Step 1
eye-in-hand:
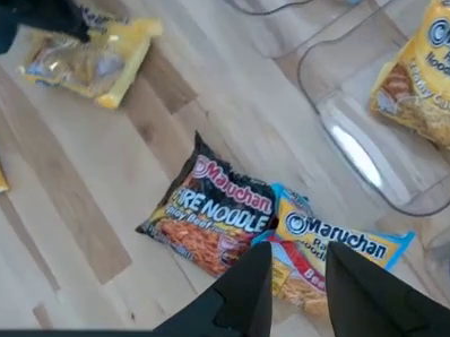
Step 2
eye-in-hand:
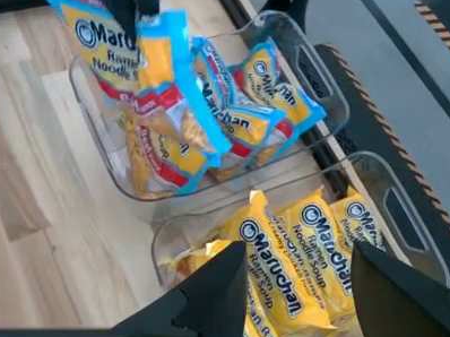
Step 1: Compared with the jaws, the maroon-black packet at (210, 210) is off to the left.
